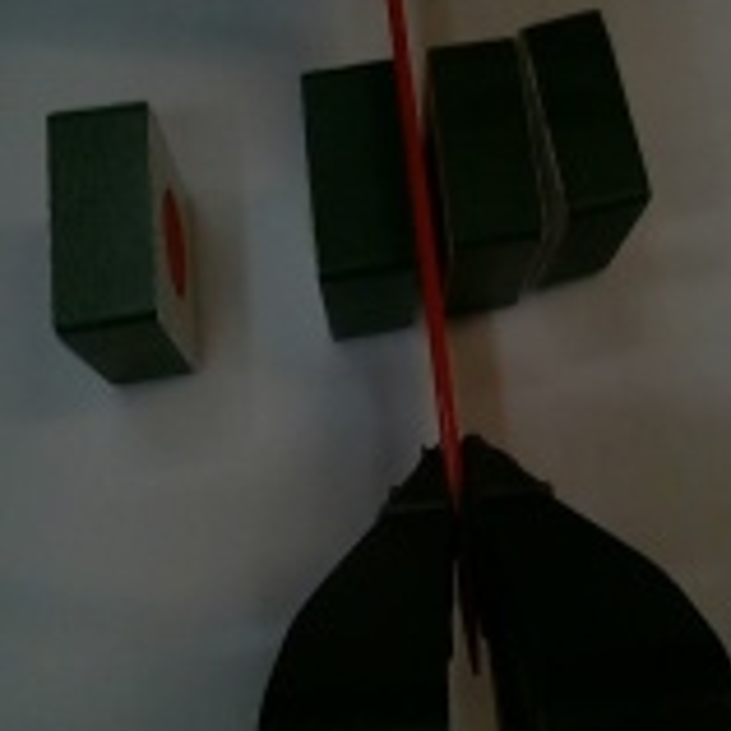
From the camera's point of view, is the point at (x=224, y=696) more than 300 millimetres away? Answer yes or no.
No.

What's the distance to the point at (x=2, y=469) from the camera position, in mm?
Roughly 168 millimetres.

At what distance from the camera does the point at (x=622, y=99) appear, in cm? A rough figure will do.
Roughly 14 centimetres.

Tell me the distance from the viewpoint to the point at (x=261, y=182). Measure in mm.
Roughly 177 millimetres.

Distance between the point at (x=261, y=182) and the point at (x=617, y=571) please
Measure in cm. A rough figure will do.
Roughly 12 centimetres.

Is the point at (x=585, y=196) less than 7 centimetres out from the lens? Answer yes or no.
No.

